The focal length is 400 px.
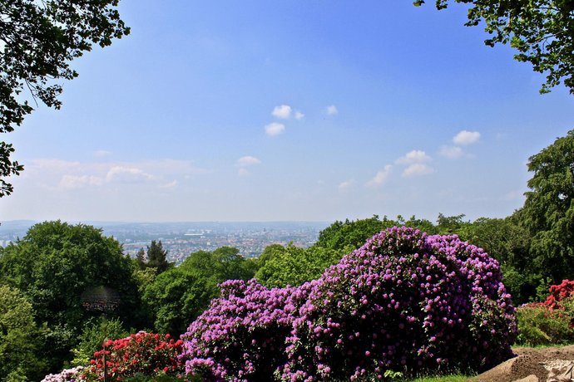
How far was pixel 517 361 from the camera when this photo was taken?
220 inches

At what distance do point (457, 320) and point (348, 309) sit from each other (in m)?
1.79

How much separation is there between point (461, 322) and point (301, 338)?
9.02 ft

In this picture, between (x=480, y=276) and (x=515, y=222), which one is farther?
(x=515, y=222)

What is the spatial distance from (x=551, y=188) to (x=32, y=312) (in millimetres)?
32496

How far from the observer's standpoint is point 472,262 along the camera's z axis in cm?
754

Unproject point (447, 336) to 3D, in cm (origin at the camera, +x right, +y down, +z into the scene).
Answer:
(265, 242, 655)

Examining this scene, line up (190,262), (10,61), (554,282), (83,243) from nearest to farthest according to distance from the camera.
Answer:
(10,61)
(554,282)
(83,243)
(190,262)

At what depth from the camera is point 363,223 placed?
24094 mm

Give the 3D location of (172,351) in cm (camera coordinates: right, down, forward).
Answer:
(-253, 356, 874)

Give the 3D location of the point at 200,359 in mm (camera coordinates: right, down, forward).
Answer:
(-1670, 3236, 7594)

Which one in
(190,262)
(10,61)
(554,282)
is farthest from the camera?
(190,262)

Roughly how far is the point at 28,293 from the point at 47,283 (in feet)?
3.95

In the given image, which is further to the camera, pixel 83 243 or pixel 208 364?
pixel 83 243

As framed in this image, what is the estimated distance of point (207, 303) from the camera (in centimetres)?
3148

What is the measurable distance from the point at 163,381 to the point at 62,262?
84.3 feet

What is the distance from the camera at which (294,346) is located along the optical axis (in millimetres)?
7094

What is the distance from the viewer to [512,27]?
8812mm

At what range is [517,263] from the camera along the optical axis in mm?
24453

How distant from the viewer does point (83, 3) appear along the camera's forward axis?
7242 millimetres

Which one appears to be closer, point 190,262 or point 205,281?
point 205,281

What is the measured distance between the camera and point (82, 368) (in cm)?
994

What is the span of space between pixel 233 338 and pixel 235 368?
1.78ft
